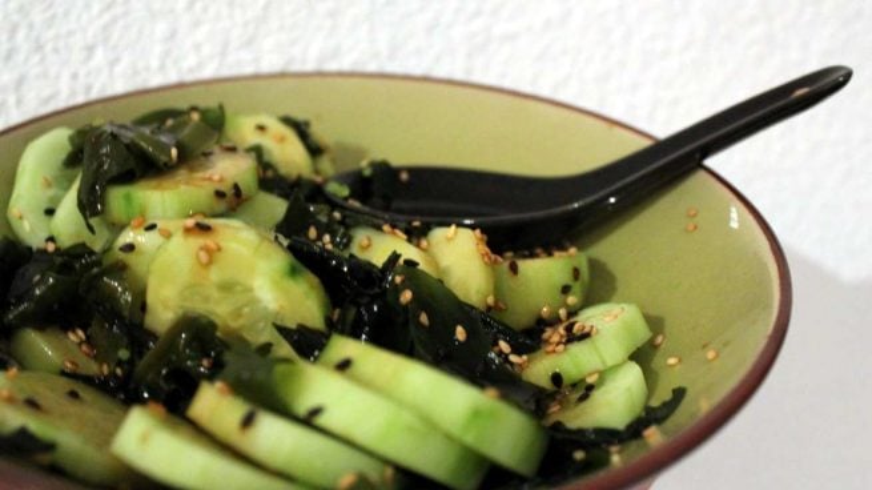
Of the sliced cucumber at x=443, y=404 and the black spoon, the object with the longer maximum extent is the black spoon.
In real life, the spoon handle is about 7.0 centimeters long.
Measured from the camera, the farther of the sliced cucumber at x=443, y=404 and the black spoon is the black spoon.
